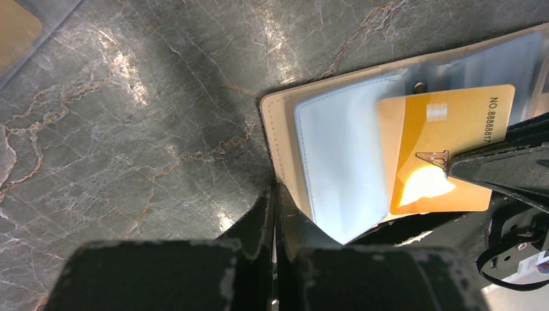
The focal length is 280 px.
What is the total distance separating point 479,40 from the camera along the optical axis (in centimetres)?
13.8

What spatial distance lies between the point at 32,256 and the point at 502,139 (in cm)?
23.1

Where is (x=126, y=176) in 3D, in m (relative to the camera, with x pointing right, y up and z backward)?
(-0.070, -0.009, -0.128)

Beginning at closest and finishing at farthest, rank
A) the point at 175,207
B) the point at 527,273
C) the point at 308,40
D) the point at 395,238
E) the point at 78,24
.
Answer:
the point at 78,24 → the point at 308,40 → the point at 175,207 → the point at 395,238 → the point at 527,273

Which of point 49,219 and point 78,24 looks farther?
point 49,219

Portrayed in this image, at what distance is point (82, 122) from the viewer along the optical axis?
0.11m

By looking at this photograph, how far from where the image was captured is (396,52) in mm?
130

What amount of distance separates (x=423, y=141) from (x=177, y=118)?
11.8cm

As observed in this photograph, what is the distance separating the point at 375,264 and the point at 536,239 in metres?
0.29

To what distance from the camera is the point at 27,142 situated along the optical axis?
0.11 m

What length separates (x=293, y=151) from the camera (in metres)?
0.14

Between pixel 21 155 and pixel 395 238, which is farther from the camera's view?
pixel 395 238

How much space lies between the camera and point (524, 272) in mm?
271

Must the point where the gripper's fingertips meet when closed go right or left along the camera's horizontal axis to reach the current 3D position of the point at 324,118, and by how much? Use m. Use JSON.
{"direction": "right", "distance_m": 0.024}

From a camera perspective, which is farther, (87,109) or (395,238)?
(395,238)

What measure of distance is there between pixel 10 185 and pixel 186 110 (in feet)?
0.27

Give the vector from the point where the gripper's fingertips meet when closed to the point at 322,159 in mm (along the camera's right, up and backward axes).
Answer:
(24, 17, 4)

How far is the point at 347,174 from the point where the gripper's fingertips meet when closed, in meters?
0.04

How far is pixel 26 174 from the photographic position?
0.12 m

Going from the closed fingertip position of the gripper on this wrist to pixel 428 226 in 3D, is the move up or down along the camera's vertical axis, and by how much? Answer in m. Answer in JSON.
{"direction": "down", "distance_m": 0.033}

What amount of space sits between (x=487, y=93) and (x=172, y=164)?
142 millimetres

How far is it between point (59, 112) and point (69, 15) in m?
0.04

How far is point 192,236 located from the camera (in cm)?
15.4

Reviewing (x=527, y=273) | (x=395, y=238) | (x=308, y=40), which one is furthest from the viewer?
(x=527, y=273)

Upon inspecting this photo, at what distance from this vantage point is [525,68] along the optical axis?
14.7cm

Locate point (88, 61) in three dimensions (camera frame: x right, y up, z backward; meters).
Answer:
(-0.071, 0.035, -0.103)

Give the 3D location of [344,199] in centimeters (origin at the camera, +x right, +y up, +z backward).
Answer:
(3.8, -2.4, -16.1)
